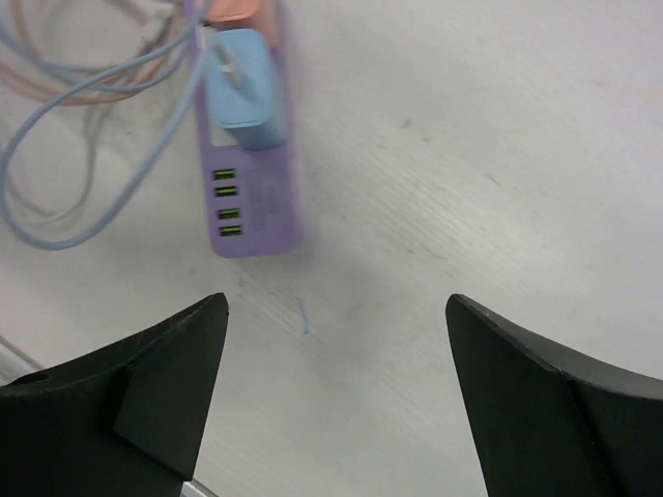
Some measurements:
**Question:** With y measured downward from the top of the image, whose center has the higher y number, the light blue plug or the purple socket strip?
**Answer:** the purple socket strip

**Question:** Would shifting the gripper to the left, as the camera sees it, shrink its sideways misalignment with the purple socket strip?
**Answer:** yes

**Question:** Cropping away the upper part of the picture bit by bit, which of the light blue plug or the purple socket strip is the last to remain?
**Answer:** the purple socket strip

